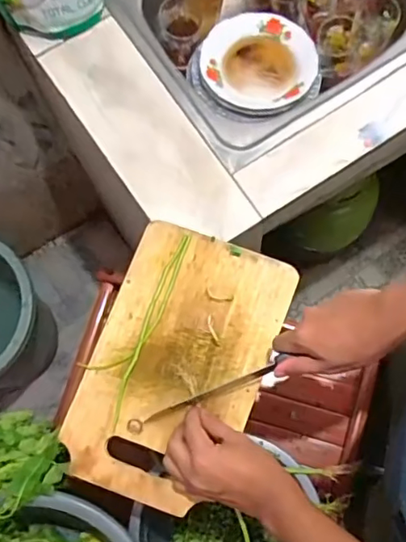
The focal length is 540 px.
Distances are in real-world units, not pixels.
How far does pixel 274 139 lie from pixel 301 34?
211mm

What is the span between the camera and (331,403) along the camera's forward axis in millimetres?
745

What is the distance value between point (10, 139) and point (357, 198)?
2.435 ft

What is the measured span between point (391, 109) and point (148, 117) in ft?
1.140

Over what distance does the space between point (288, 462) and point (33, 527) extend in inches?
13.77

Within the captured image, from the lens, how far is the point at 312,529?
1.382ft

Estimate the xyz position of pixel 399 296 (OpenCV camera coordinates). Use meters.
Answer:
(0.173, 0.025, 0.460)

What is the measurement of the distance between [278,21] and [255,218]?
35.6cm

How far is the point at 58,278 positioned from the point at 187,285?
945 millimetres

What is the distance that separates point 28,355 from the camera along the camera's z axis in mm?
1381

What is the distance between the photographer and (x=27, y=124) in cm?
109.7

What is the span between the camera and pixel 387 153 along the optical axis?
0.824m

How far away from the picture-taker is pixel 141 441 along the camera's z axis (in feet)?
1.818

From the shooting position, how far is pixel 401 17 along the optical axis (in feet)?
2.833

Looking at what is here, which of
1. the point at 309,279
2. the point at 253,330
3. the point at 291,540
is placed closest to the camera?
the point at 291,540

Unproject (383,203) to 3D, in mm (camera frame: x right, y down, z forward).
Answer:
(484, -166, 1436)

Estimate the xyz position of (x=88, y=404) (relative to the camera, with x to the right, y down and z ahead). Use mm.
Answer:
(-121, 146, 567)

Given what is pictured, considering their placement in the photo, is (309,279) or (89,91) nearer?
(89,91)

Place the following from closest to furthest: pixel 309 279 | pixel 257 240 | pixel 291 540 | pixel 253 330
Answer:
1. pixel 291 540
2. pixel 253 330
3. pixel 257 240
4. pixel 309 279

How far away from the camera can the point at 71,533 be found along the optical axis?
0.675 meters

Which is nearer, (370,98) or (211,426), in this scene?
(211,426)

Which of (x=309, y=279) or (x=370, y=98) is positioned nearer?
(x=370, y=98)

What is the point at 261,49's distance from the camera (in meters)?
0.911
